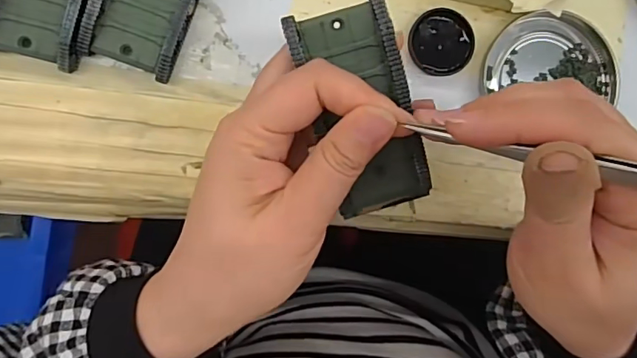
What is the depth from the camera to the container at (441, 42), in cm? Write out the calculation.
Opposite edges: (441, 7), (441, 77)
Actual span across the view ≈ 3.8 cm
Span in the image = 77 − 7 = 70 px
Focal length ≈ 500 px
Depth = focal length × actual span / span in the image = 500 × 3.8 / 70 = 27.1 cm
